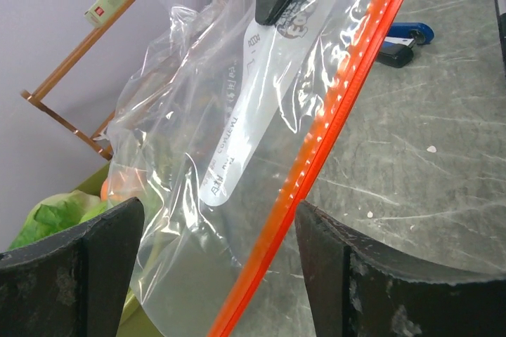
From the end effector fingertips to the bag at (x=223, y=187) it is 26mm.
